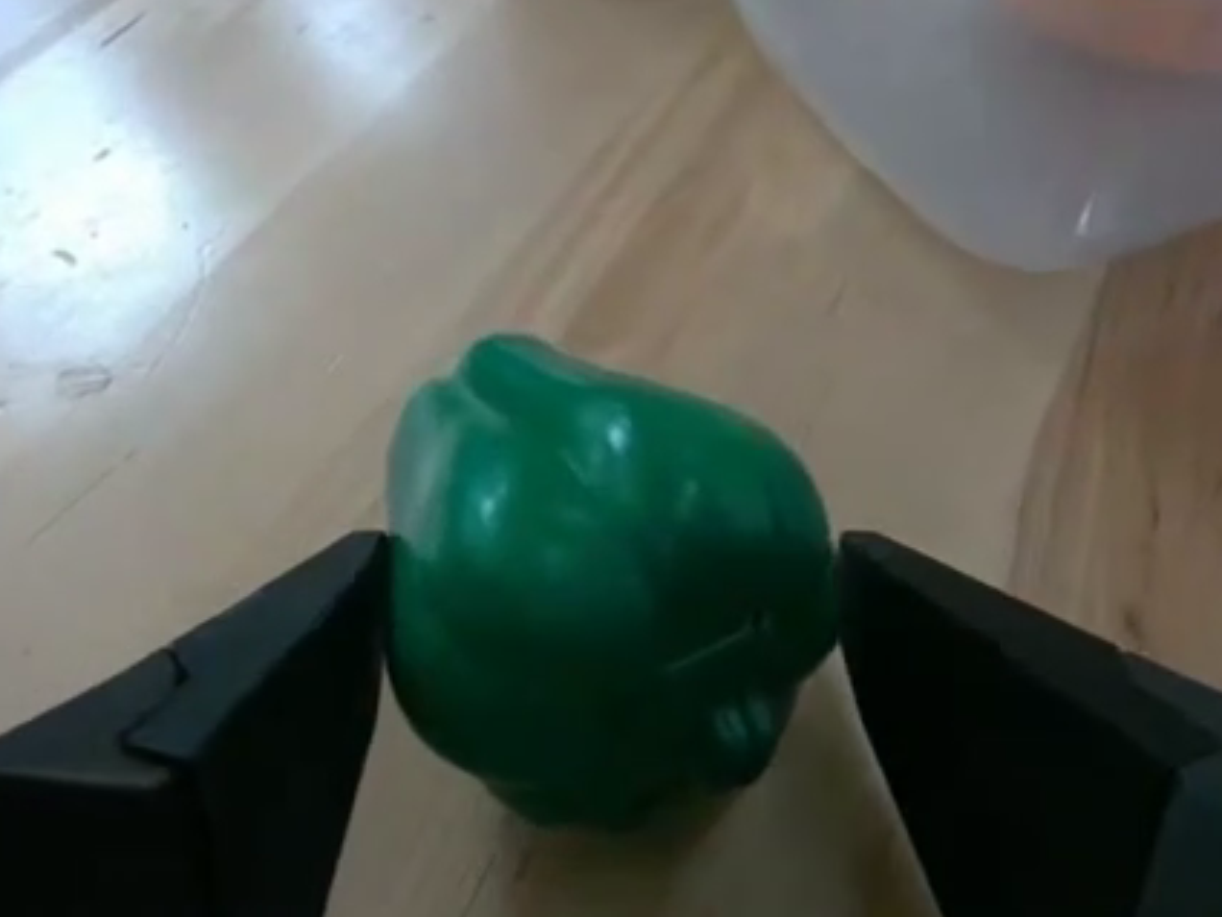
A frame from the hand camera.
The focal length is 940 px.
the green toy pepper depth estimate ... 8.4 cm
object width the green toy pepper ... 4.3 cm
